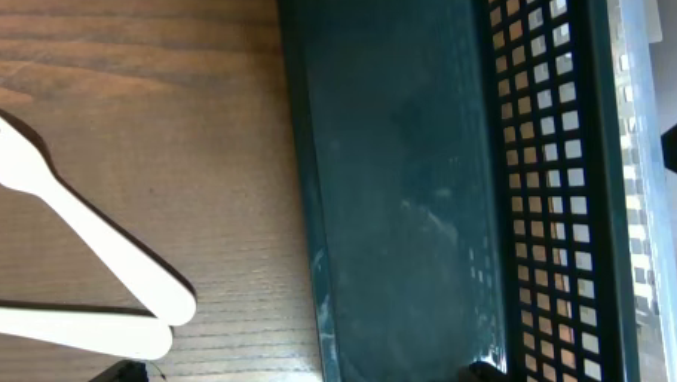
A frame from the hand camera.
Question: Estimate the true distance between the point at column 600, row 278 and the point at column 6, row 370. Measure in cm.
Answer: 29.6

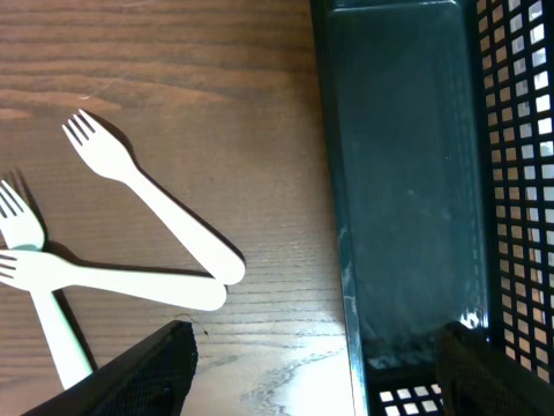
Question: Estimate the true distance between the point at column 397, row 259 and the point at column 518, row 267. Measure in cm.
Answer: 7.7

